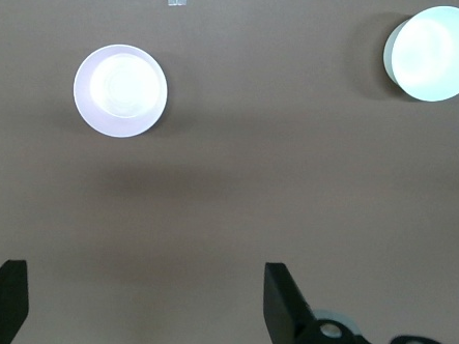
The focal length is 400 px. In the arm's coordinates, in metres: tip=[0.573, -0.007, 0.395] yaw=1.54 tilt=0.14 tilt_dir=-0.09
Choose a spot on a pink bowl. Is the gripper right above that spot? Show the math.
Pink bowl: pixel (119, 89)
Going straight down, the gripper lands at: (167, 100)
Gap right in the picture ≈ -0.064 m
Gap up in the picture ≈ 0.014 m
Picture right, in the arm's axes = (cos(yaw), sin(yaw)) = (cos(1.54), sin(1.54)) = (0.031, 1.000)
Picture up, in the arm's axes = (-sin(yaw), cos(yaw)) = (-1.000, 0.031)
Move = gap right × picture right + gap up × picture up = -0.064 × (0.031, 1.000) + 0.014 × (-1.000, 0.031) = (-0.016, -0.064) m
Goal = tip + move = (0.573, -0.007) + (-0.016, -0.064) = (0.557, -0.071) m
Length of the move = √((-0.016)² + (-0.064)²) = 0.066 m
Lined up (within 0.02 m)? 0.066 ≥ 0.02, so no
